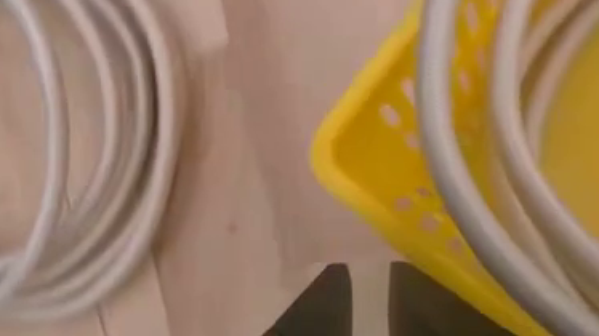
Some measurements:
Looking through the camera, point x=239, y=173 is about 0.17 metres away.
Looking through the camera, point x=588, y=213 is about 0.14 metres away.
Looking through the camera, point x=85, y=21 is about 0.18 metres away.
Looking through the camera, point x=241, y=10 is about 0.18 metres away.
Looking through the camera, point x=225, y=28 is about 0.18 metres away.
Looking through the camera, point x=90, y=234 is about 0.18 metres away.
